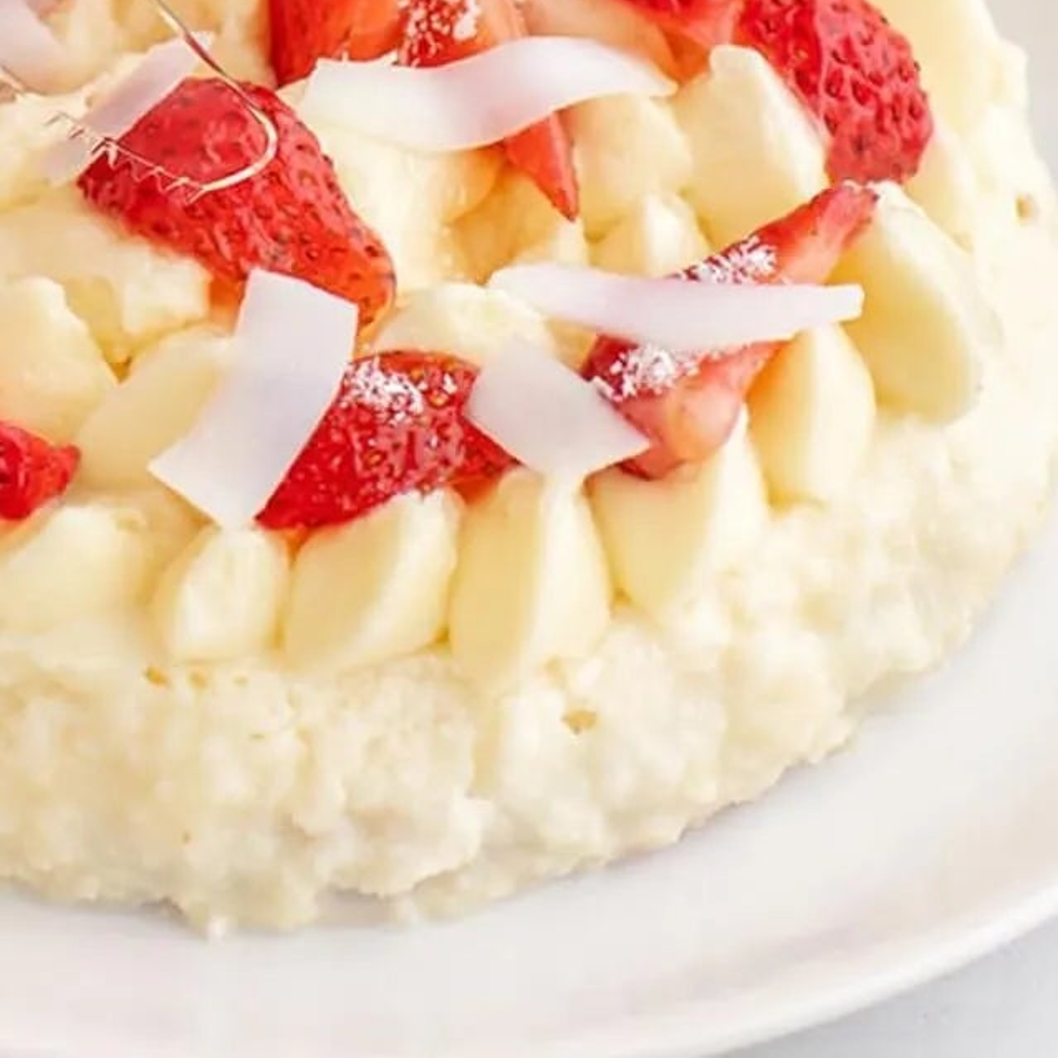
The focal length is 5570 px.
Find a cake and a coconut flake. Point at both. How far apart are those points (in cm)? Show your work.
Cake: at (292, 303), depth ≈ 55.1 cm
Coconut flake: at (679, 303), depth ≈ 55.4 cm
Gap across the image ≈ 3.9 cm
Depth gap = 55.4 - 55.1 = 0.3 cm
Total distance = √(gap across the image² + depth gap²) = √(3.9² + 0.3²) = 3.9 cm
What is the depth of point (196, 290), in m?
0.562
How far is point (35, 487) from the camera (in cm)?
54.8
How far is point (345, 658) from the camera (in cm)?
53.9
